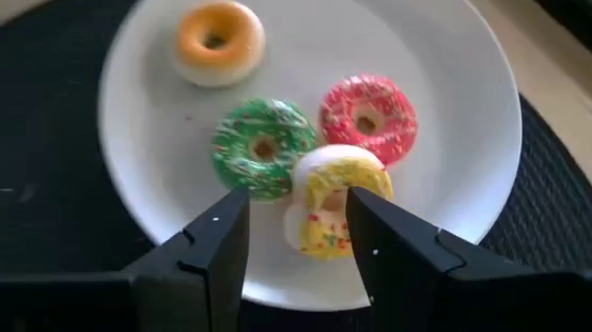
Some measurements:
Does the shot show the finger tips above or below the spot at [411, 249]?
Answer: above
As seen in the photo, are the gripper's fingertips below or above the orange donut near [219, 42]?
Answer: below
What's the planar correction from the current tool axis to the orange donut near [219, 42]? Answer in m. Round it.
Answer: 0.04 metres left, then 0.04 metres up
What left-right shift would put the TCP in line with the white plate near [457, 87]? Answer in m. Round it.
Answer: 0.09 metres right
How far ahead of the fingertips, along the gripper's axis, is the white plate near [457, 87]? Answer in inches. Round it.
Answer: 3 inches
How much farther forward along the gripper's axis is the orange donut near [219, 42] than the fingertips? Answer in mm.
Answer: 95 millimetres
